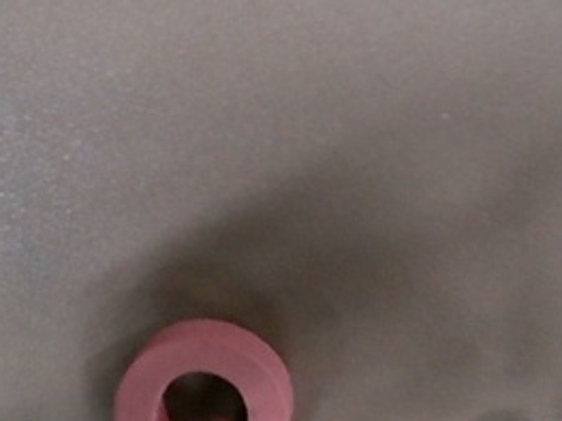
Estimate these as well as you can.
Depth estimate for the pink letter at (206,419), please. 6.6 in
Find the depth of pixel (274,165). 6.0 in
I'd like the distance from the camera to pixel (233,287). 6.3 in
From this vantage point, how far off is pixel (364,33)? 5.6 in
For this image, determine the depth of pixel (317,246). 6.1 in
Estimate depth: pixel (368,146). 5.9 in
